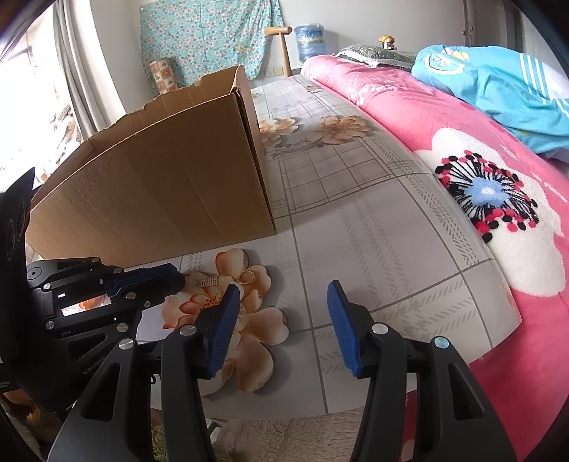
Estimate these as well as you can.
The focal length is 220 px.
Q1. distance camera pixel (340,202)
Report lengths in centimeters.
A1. 17.5 cm.

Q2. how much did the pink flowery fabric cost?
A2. can't tell from the photo

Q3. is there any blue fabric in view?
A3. yes, there is

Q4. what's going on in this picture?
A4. a black gripper is reaching over a grey surface with a floral pattern, with a brown cardboard box on the left and bright pink flowery fabric on the right.

